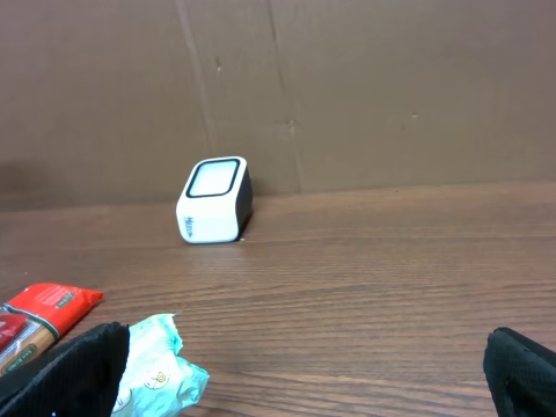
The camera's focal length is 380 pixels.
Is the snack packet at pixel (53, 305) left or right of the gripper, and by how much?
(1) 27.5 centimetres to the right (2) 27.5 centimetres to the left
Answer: 2
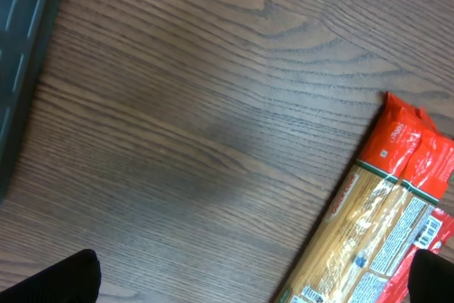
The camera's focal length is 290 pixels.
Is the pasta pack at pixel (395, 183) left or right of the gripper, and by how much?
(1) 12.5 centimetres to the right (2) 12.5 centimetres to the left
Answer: 1
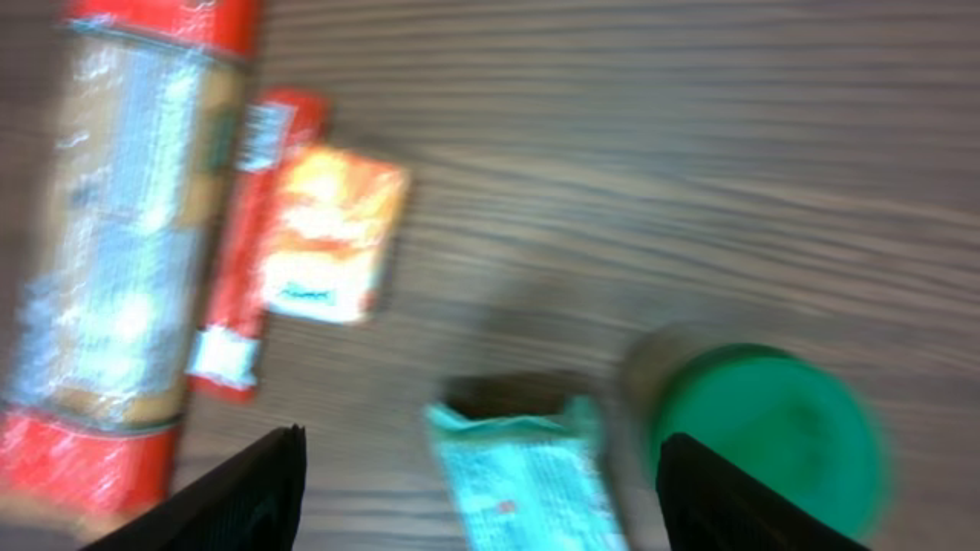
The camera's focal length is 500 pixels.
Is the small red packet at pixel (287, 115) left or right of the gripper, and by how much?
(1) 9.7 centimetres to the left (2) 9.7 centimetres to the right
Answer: 1
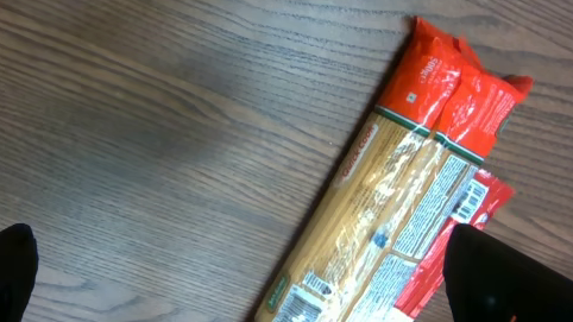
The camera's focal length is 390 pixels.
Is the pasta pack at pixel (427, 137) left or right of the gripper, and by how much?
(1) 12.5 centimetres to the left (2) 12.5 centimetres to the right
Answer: 2
